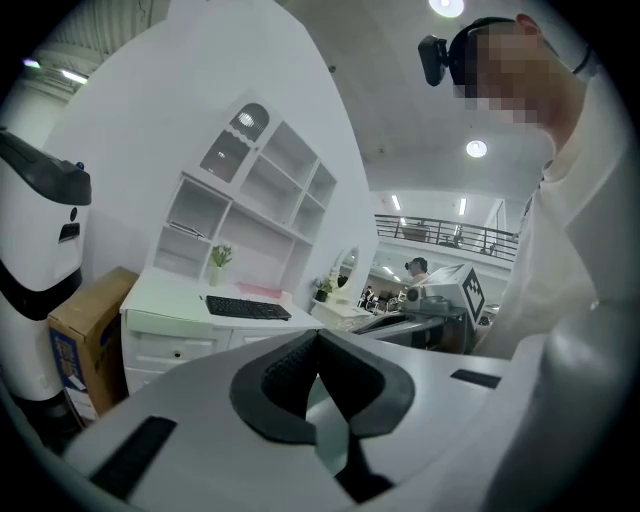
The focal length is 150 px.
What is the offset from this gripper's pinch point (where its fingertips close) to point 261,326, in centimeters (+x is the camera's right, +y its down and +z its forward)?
(-25.3, 25.5, 49.2)

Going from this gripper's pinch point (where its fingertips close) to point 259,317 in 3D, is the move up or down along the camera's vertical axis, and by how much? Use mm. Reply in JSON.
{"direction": "down", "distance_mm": 236}

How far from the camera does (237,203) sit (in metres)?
0.76

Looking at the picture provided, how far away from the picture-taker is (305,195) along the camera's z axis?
1083 mm

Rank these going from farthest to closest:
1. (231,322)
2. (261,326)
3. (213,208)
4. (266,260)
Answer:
(266,260) → (213,208) → (261,326) → (231,322)

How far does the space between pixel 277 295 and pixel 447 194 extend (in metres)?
5.28

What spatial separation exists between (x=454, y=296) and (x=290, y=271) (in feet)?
4.02

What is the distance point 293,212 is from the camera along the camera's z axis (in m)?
1.02

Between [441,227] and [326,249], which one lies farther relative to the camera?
[441,227]

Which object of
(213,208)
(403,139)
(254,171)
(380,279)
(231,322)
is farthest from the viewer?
(380,279)

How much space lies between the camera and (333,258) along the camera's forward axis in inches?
70.27

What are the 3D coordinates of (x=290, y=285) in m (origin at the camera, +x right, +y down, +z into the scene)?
(-0.230, 0.249, 1.244)

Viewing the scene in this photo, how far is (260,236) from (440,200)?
17.079ft

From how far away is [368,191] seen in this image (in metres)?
2.11

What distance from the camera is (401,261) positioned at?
4.28 metres

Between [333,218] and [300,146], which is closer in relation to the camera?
[300,146]

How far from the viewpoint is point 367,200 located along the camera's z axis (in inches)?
84.30

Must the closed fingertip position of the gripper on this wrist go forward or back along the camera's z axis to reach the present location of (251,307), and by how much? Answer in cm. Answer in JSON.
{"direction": "forward", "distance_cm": 59.2}

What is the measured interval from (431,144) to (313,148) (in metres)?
4.24

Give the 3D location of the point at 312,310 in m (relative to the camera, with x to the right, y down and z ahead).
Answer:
(-0.060, 0.609, 1.623)

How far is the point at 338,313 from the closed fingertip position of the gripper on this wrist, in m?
1.46

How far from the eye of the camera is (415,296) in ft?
0.56

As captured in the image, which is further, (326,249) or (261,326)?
(326,249)

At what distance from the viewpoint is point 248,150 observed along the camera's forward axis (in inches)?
27.35

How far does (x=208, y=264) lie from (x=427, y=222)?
4958 mm

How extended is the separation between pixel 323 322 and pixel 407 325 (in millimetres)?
1523

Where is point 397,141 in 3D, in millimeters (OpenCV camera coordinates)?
(2240, -3228, 3357)
